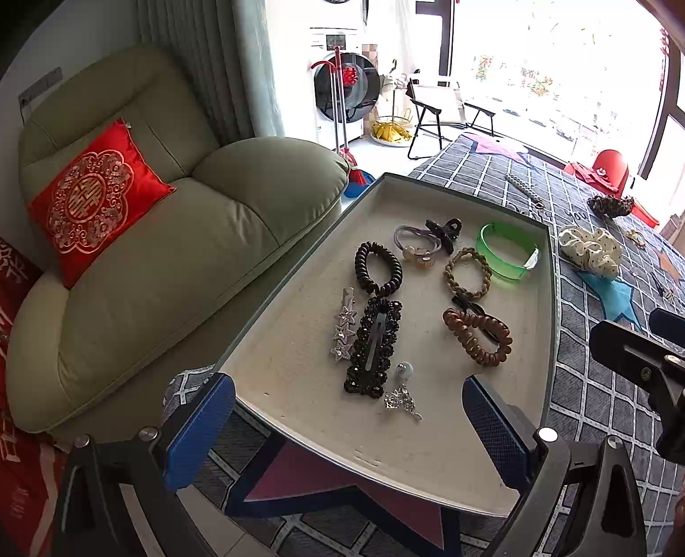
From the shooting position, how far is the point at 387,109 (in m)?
1.811

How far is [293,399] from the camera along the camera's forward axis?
0.578 ft

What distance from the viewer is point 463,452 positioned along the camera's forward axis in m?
0.142

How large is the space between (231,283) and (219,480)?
0.375 m

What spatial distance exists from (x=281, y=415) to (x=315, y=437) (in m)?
0.028

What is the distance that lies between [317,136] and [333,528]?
4.356ft

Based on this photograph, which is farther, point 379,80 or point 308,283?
point 379,80

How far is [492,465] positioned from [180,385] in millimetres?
280

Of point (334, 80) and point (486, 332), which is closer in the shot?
point (486, 332)

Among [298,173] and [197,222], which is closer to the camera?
[197,222]

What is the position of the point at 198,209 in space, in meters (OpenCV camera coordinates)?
(-0.295, -0.146, 0.500)

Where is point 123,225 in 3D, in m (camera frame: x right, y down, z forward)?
(-0.561, -0.146, 0.533)

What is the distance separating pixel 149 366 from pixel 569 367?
0.622m

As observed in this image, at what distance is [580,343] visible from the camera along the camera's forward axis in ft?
0.610

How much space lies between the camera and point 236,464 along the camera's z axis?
0.474 ft

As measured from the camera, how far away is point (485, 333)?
20.0 cm

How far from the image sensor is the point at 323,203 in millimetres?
525

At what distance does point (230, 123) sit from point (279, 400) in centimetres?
93.1

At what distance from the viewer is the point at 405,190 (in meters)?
0.314

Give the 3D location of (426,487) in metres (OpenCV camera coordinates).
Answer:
(0.053, 0.130, 0.130)

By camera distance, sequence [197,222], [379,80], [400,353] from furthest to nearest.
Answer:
1. [379,80]
2. [197,222]
3. [400,353]

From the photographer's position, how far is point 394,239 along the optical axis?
27.5 cm

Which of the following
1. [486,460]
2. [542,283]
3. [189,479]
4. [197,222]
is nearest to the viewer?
[189,479]
